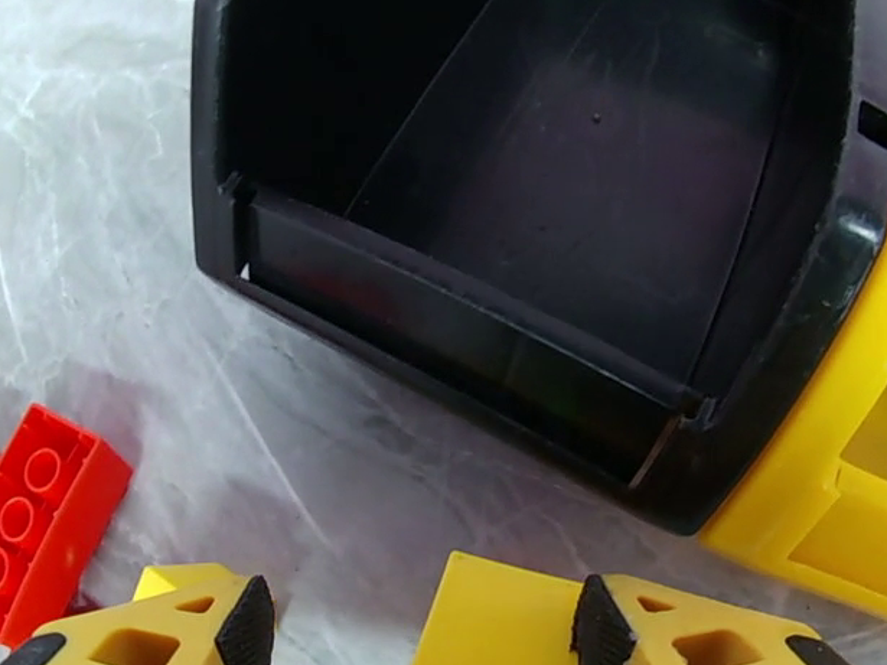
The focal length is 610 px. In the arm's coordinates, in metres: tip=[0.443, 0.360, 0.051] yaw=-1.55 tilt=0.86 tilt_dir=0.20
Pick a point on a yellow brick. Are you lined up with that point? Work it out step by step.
Yellow brick: at (483, 655)
Where the gripper would land, going straight down: (443, 599)
Error right in the picture ≈ 0.007 m
Error up in the picture ≈ -0.010 m
Picture right, in the arm's axes = (cos(yaw), sin(yaw)) = (cos(-1.55), sin(-1.55)) = (0.021, -1.000)
Picture up, in the arm's axes = (-sin(yaw), cos(yaw)) = (1.000, 0.021)
Move = error right * picture right + error up * picture up = 0.007 * (0.021, -1.000) + (-0.010) * (1.000, 0.021) = (-0.010, -0.007) m
Goal = tip + move = (0.443, 0.360) + (-0.010, -0.007) = (0.433, 0.353) m
Length of the move = sqrt((-0.010)^2 + (-0.007)^2) = 0.012 m
Lined up (within 0.02 m)? 0.012 < 0.02, so yes
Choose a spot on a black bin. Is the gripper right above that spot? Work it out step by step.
Black bin: at (577, 150)
Where the gripper would land, going straight down: (443, 599)
Error right in the picture ≈ 0.033 m
Error up in the picture ≈ 0.106 m
Picture right, in the arm's axes = (cos(yaw), sin(yaw)) = (cos(-1.55), sin(-1.55)) = (0.021, -1.000)
Picture up, in the arm's axes = (-sin(yaw), cos(yaw)) = (1.000, 0.021)
Move = error right * picture right + error up * picture up = 0.033 * (0.021, -1.000) + 0.106 * (1.000, 0.021) = (0.107, -0.031) m
Goal = tip + move = (0.443, 0.360) + (0.107, -0.031) = (0.550, 0.329) m
Length of the move = sqrt(0.107^2 + (-0.031)^2) = 0.111 m
Lined up (within 0.02 m)? 0.111 >= 0.02, so no
